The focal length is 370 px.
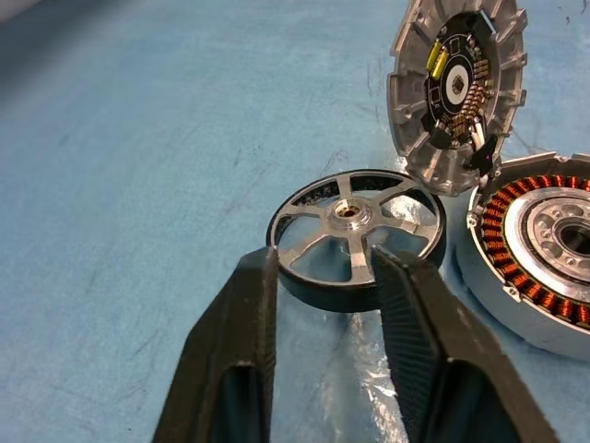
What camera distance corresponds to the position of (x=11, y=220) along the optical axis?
0.771 feet

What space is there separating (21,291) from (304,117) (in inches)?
8.07

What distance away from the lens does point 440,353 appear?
0.06 metres

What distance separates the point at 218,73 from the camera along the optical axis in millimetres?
300

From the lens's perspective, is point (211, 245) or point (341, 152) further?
point (341, 152)

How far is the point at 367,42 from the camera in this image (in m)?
0.30

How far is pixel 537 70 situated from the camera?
0.26 m

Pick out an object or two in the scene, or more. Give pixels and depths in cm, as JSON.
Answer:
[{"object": "spoked rotor", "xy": [357, 236], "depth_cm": 14.5}]

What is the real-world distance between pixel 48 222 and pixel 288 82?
0.19 meters

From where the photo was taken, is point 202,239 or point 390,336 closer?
point 390,336

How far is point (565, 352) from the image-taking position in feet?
0.47

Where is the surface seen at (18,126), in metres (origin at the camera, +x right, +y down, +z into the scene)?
(-0.225, -0.078, 0.291)

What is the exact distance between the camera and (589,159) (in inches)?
6.71

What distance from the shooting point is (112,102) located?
295 mm

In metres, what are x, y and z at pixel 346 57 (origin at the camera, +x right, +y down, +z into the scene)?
(0.041, -0.133, 0.290)

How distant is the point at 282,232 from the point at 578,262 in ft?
0.43

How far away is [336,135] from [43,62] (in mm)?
313

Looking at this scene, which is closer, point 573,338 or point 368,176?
point 573,338
